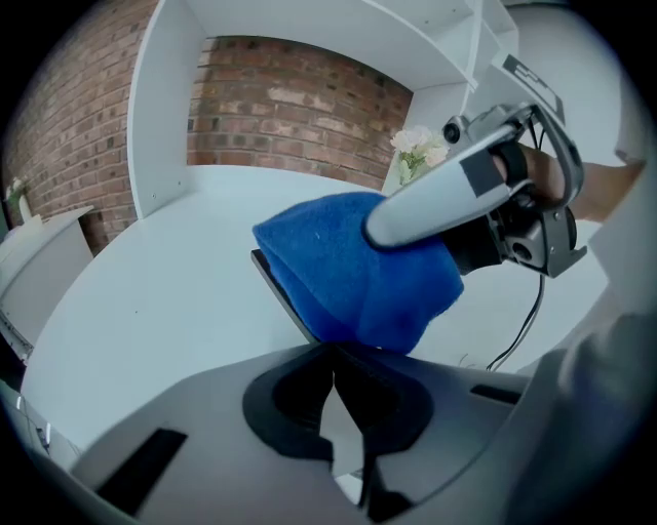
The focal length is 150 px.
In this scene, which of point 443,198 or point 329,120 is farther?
point 329,120

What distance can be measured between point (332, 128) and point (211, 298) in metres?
0.624

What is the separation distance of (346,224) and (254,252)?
0.132 meters

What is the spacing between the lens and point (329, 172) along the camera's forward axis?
1.815 feet

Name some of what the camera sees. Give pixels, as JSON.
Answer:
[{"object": "red brick wall", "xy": [298, 108]}]

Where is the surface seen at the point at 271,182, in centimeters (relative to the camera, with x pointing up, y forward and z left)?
(26.9, 44.7, 19.2)

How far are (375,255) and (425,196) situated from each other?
0.158 feet

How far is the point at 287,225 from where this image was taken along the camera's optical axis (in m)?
0.108

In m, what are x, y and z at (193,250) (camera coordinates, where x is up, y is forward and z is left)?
(0.021, 0.175, 0.192)

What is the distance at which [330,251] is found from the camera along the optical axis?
10.4cm

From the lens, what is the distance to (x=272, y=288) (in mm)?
155

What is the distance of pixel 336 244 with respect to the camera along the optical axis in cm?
10.4

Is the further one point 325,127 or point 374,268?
point 325,127

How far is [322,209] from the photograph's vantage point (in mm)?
107

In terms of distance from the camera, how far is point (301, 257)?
10.5 centimetres

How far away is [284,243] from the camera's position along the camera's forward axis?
106 millimetres

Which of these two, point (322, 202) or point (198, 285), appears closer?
point (322, 202)

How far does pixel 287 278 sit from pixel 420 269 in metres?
0.094
